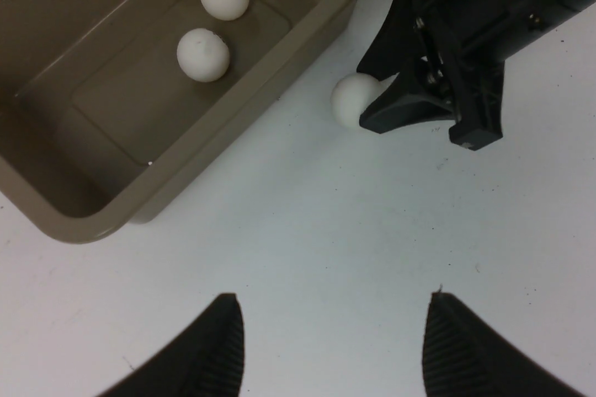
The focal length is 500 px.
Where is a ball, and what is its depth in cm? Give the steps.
Location: (351, 99)
Edge pixels: (338, 122), (368, 75)
Span in pixels = sqrt((368 - 338)^2 + (122 - 75)^2) = 56 px
True span: about 4.1 cm
Distance from the camera = focal length * true span / span in pixels = 500 * 4.1 / 56 = 36.6 cm
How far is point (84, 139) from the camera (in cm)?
40.1
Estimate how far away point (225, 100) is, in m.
0.31
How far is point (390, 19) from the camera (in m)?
0.32
